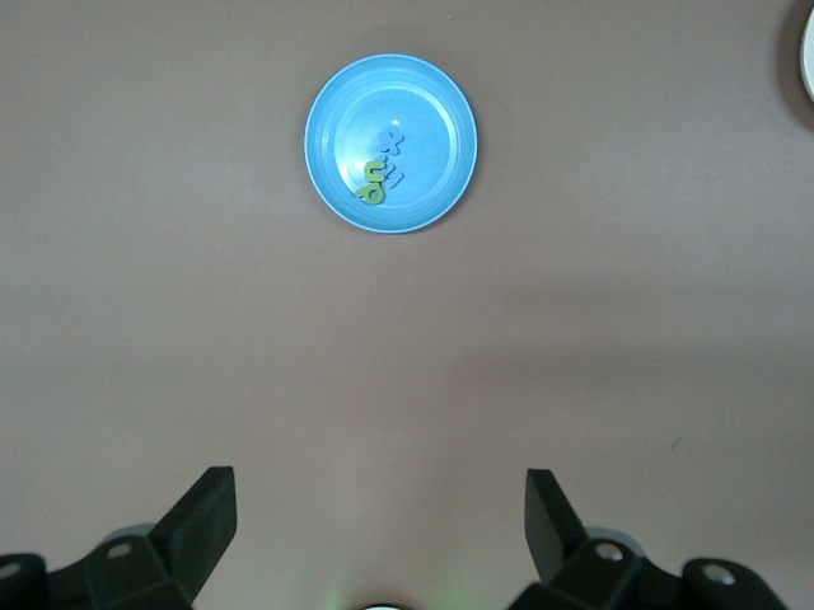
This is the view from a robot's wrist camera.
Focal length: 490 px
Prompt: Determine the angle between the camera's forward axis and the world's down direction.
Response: ~9°.

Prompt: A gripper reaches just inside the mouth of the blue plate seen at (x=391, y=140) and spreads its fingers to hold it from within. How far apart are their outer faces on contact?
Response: ~18.6 cm.

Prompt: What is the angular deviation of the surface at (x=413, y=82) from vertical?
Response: ~63°.

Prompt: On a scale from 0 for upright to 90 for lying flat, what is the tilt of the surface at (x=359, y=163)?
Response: ~89°.

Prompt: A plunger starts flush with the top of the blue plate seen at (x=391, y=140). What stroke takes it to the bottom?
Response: ~1.8 cm.

